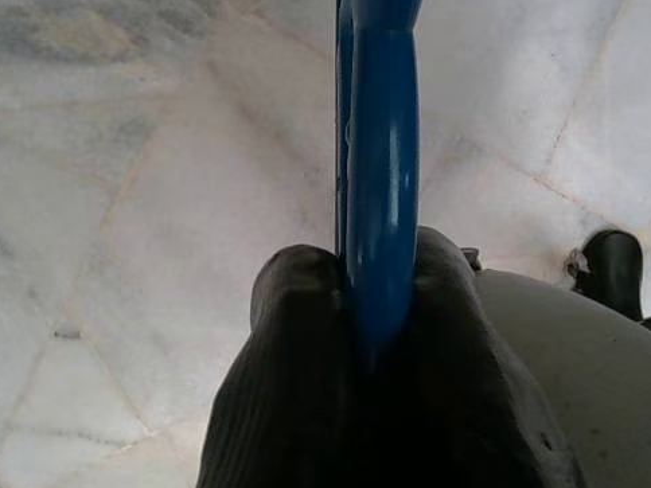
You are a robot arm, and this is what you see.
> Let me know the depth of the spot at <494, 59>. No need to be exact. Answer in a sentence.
The range from the camera to the spot at <494, 59> is 0.61m.
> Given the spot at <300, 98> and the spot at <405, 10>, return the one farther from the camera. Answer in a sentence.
For the spot at <300, 98> versus the spot at <405, 10>, the deeper object is the spot at <300, 98>.
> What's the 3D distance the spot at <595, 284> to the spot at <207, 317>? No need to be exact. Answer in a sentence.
The spot at <595, 284> and the spot at <207, 317> are 0.45m apart.
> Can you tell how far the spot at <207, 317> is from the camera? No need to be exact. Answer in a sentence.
The spot at <207, 317> appears at a camera distance of 0.65m.
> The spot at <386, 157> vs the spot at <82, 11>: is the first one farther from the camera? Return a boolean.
False
